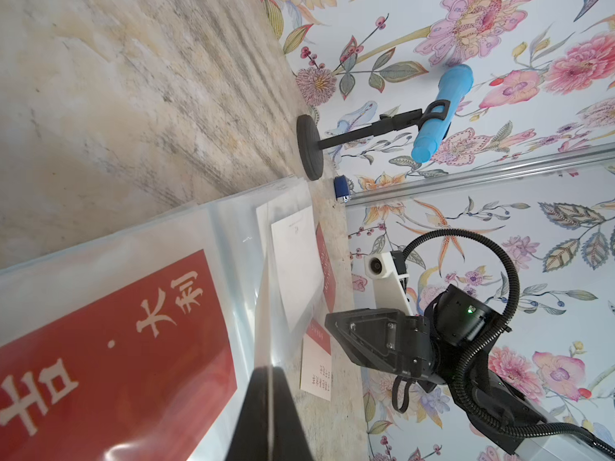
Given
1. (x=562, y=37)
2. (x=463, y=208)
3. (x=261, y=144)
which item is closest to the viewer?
(x=261, y=144)

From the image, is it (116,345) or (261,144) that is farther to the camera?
(261,144)

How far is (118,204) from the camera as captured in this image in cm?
12.9

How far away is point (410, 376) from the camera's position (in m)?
0.32

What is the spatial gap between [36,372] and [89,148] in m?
0.09

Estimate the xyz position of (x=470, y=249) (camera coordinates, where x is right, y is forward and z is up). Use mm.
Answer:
(435, 829, -48)

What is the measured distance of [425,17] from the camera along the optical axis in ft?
1.43

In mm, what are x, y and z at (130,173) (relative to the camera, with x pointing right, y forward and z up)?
(-96, 138, 29)

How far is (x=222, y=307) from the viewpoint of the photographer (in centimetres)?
17.4

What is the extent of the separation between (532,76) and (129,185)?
2.283ft

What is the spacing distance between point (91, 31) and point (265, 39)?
11.84 inches

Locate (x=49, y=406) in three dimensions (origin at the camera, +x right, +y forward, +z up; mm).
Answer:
(-87, 82, -55)

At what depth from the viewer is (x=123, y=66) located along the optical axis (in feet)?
0.47

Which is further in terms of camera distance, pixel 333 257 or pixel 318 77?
pixel 333 257

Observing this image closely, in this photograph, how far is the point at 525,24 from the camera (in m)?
0.47

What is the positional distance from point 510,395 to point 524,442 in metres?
0.04

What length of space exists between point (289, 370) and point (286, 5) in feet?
1.49

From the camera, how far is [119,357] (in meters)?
0.11

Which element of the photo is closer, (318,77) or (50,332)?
(50,332)

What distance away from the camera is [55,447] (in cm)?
8.2

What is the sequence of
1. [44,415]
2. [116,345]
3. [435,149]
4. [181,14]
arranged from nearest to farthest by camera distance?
[44,415]
[116,345]
[181,14]
[435,149]

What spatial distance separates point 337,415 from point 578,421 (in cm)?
56.0

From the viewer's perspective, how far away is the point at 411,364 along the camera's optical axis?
0.33m
